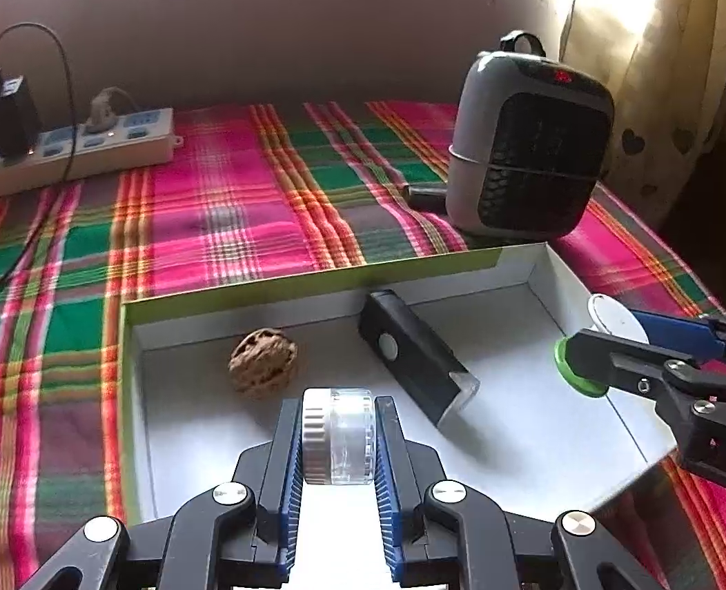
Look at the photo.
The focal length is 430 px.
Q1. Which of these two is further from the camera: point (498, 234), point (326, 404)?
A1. Point (498, 234)

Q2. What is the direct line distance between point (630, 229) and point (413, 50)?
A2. Approx. 35.9 cm

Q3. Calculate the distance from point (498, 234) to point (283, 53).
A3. Approx. 35.0 cm

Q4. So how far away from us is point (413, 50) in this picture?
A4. Approx. 50.7 cm

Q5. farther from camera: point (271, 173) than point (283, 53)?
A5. No

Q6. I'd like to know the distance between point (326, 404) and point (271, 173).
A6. Approx. 26.8 cm

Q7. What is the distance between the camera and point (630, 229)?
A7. Approx. 36.7 cm

